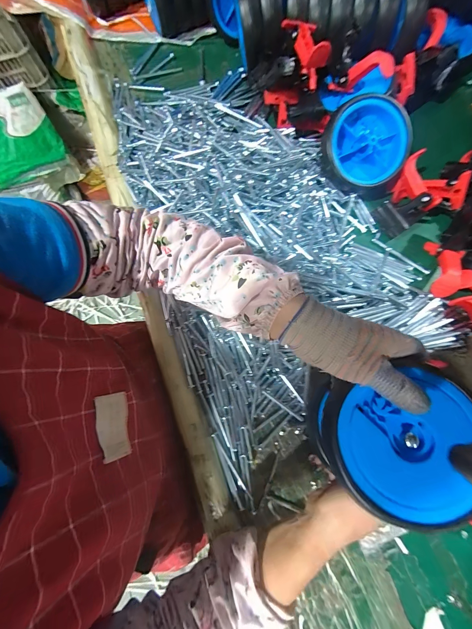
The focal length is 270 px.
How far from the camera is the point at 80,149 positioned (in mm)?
1205

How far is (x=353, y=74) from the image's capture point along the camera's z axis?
1.403 feet

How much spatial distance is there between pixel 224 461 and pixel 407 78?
2.181ft

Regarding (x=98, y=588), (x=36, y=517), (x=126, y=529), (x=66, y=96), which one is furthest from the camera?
(x=66, y=96)

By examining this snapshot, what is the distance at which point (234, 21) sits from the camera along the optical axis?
1.745ft

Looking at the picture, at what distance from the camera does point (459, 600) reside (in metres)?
0.326

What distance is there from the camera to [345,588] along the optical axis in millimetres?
336

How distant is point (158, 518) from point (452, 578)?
0.368 metres

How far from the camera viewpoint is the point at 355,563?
13.42 inches

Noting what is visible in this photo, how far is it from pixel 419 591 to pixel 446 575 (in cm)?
3.9

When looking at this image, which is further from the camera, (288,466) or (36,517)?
(288,466)

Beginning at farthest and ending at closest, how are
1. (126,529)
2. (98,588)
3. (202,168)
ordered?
(202,168), (126,529), (98,588)

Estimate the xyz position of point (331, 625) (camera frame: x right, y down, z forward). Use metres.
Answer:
(0.115, 0.376, 0.326)

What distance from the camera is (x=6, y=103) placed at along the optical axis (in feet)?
3.009

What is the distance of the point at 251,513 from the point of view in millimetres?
353

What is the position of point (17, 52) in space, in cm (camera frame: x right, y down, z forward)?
(-70.3, -84.2, 86.9)

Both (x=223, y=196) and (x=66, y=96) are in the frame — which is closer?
(x=223, y=196)

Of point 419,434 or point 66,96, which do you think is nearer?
point 419,434

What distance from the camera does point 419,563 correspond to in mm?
336

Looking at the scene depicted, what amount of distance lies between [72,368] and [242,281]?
176 mm

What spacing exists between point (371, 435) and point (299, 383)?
0.552 feet

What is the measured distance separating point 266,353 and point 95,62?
2.282ft

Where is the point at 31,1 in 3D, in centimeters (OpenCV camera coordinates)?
(-42.9, -65.7, 56.7)
